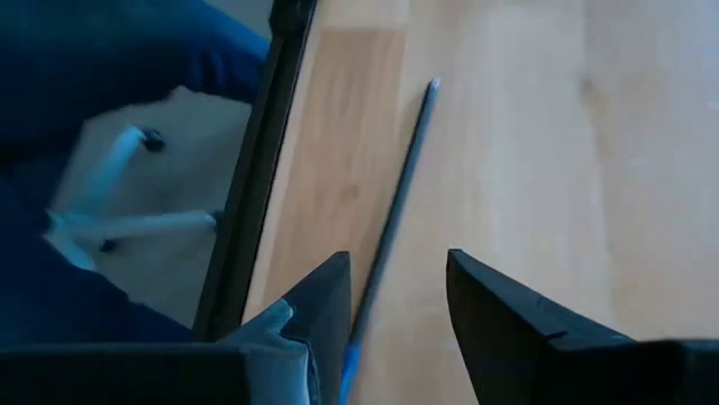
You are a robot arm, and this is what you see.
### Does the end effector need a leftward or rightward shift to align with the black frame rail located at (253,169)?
Left

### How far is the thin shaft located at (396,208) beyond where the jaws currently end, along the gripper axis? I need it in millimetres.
51 mm

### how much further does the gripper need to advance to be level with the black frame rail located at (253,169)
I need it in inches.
2.9 in

